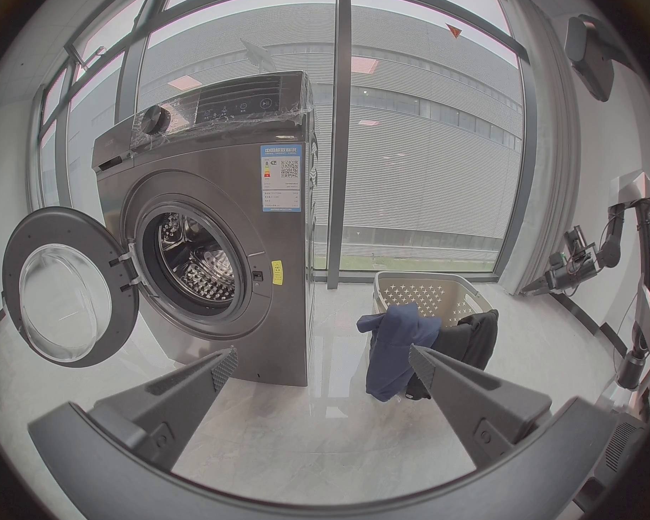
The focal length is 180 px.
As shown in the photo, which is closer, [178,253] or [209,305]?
[209,305]

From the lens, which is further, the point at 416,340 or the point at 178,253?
the point at 178,253

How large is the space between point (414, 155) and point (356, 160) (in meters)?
0.361

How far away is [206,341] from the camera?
467 mm

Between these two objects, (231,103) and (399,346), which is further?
(399,346)

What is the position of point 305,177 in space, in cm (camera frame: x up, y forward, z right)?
(13.3, 28.1, -3.1)

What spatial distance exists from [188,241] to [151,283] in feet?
1.008

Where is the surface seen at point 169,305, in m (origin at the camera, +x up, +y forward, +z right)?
(-0.132, 0.419, -0.446)

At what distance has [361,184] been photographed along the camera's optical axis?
1025 mm

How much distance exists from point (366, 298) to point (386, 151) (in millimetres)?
864

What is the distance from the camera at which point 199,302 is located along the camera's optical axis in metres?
0.481

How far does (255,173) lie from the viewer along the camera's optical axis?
0.896 ft

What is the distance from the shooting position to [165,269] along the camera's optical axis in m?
0.440

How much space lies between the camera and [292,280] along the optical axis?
1.192 ft

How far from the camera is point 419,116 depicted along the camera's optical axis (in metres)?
0.835

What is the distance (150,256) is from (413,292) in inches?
34.41

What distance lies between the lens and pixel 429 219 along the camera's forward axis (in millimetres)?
1124
